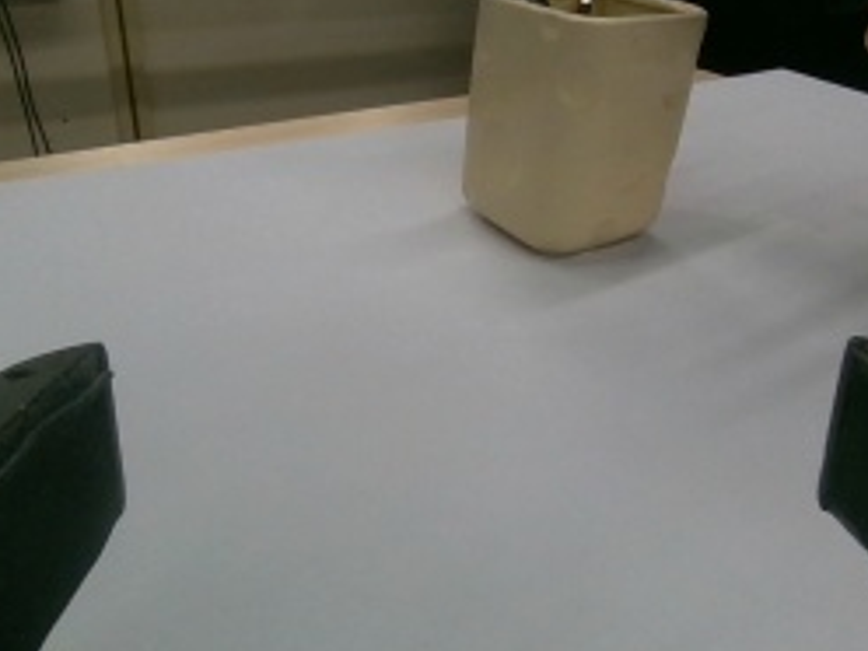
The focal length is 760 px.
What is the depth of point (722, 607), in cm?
20.1
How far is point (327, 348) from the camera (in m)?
0.290
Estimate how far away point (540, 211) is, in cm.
34.6
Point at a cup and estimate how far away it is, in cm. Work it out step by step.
Pixel: (582, 78)
Edge pixels: (562, 252), (592, 12)
Span in pixels = √((592 − 562)² + (252 − 12)²) = 242 px
Physical span ≈ 10.4 cm
Distance = focal length × physical span ÷ span in pixels = 760 × 10.4 ÷ 242 = 32.7 cm
